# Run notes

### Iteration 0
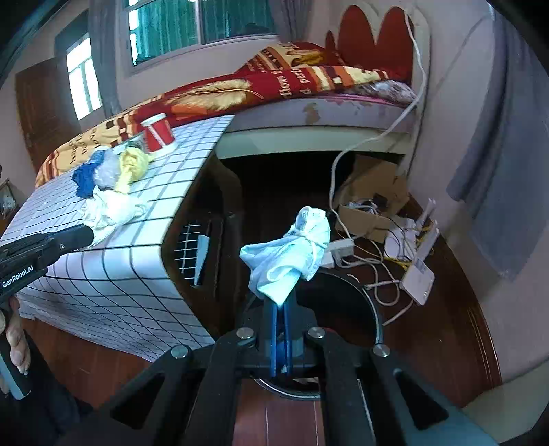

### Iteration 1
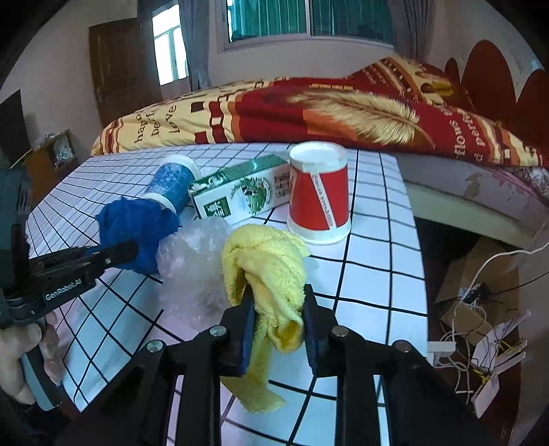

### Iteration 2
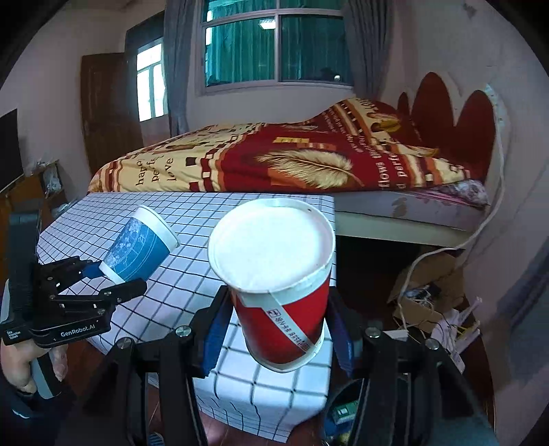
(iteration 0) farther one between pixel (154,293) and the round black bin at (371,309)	the round black bin at (371,309)
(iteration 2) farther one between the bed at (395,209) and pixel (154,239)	the bed at (395,209)
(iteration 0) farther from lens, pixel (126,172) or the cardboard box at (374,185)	the cardboard box at (374,185)
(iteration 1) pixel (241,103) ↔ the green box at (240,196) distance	36.0cm
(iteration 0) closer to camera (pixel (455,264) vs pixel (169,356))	pixel (169,356)
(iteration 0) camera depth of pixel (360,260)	68.0cm
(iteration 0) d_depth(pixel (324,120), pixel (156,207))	41.0cm
